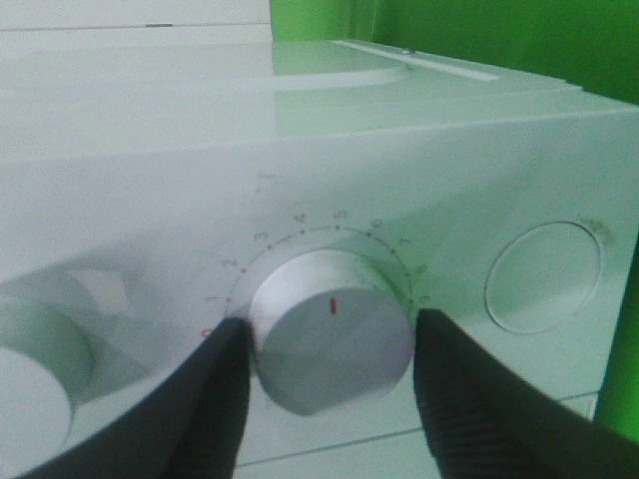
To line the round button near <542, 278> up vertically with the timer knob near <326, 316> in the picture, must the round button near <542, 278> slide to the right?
No

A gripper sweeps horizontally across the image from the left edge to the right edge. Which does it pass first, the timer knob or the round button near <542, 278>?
The timer knob

